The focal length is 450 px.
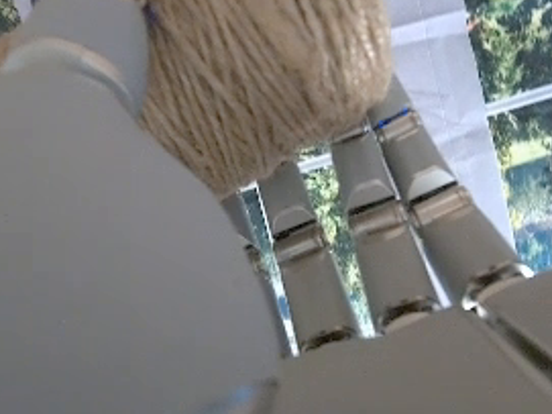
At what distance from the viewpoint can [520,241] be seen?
0.545 m

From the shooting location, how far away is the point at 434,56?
1.740ft

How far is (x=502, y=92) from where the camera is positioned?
534 mm

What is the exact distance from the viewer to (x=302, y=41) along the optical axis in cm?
10.2

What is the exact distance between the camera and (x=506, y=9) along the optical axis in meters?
0.527
